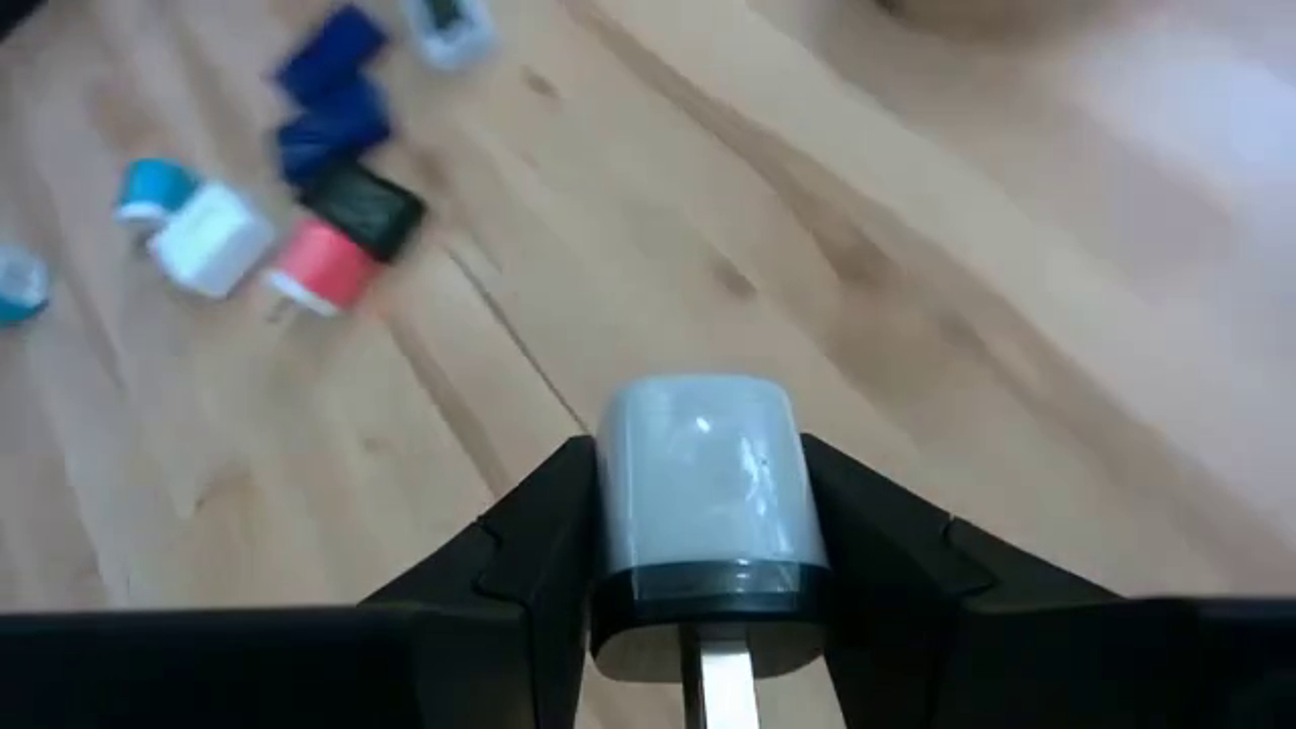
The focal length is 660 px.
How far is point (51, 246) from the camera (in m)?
0.385
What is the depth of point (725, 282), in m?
0.261
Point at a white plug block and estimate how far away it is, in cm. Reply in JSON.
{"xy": [456, 39], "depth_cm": 31.7}
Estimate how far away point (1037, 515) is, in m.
0.209
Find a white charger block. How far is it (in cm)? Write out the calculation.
Position in the image: (213, 241)
Endpoints: (174, 283), (249, 203)
Span in pixels = √((249 - 174)² + (283 - 203)²) = 110 px
True span ≈ 5.2 cm
Depth = focal length × true span / span in pixels = 660 × 5.2 / 110 = 31.2 cm
